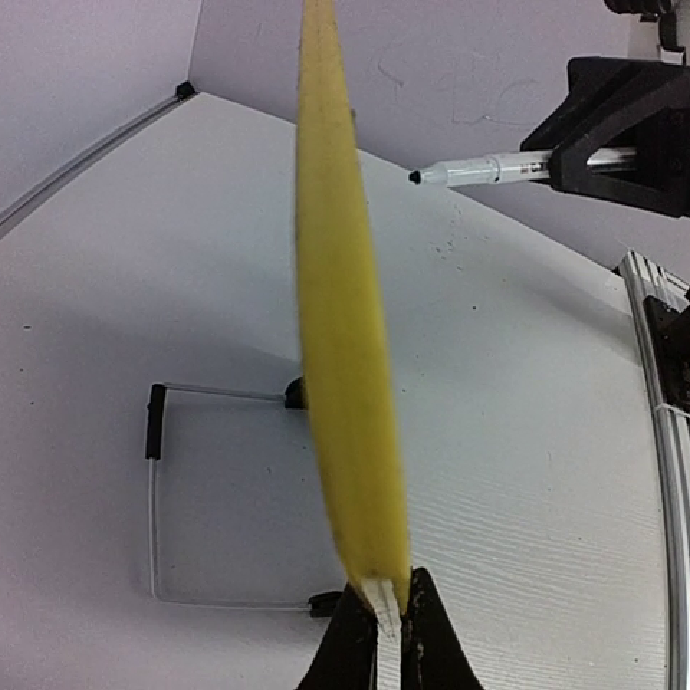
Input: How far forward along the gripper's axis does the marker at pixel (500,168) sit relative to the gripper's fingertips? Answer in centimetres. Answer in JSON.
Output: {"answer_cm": 9.3}
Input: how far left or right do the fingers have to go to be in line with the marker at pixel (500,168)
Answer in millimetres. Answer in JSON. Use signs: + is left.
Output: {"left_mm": -33}
